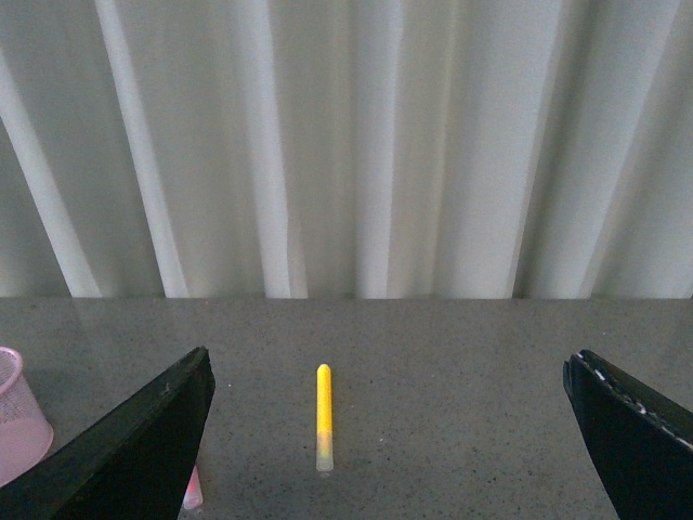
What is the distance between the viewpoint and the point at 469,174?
0.586 m

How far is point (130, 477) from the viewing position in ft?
0.229

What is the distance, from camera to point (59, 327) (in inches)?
23.61

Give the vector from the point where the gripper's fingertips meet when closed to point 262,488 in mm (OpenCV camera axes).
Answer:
(-83, 178, 285)

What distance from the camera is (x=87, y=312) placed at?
2.066ft

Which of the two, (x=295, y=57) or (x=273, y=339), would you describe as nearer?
(x=295, y=57)

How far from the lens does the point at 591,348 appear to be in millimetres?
552

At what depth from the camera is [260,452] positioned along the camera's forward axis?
41.7 cm

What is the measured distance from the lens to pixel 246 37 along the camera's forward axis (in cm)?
49.0

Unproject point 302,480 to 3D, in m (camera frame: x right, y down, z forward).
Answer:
(-0.040, 0.196, 0.391)

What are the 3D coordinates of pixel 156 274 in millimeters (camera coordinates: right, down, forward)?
(-308, 15, 697)

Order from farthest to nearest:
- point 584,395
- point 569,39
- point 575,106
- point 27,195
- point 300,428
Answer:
point 27,195, point 575,106, point 569,39, point 300,428, point 584,395

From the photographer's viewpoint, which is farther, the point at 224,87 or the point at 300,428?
the point at 224,87

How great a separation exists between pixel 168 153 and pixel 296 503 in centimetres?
43.1

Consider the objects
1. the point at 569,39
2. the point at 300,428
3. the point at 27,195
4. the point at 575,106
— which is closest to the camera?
the point at 300,428

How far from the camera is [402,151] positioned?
54.8cm

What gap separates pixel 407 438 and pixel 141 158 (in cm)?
45.5

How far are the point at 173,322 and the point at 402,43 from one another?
1.532 feet

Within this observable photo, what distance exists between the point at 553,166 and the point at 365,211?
266mm

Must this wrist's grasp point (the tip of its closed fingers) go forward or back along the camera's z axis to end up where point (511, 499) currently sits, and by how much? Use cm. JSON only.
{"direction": "forward", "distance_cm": 27.3}

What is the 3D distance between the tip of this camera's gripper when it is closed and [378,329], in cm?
49.4

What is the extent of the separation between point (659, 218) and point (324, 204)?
479 millimetres

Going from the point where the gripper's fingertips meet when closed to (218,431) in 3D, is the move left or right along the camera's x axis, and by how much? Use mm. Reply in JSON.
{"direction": "left", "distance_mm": 140}

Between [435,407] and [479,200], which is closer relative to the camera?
[435,407]

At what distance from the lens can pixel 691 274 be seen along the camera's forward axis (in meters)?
0.619

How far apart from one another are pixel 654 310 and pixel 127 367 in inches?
28.68

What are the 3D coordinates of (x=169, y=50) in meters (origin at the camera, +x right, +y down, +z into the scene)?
(-0.207, -0.251, 0.499)
